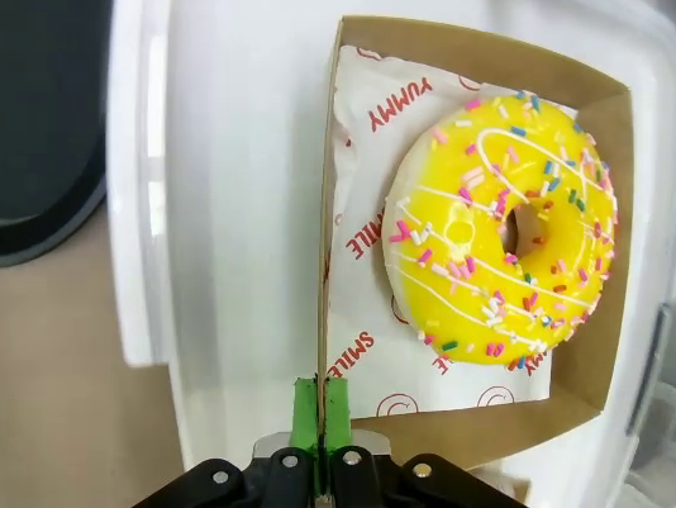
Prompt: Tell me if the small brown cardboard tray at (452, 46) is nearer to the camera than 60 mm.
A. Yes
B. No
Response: B.

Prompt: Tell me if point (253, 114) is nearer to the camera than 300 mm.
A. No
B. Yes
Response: B.

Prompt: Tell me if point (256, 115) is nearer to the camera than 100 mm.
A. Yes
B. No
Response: B.

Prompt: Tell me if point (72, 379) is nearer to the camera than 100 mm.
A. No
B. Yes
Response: A.

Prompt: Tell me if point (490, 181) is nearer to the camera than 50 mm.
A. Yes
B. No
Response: B.

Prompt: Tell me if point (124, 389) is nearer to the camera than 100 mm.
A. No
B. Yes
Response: A.

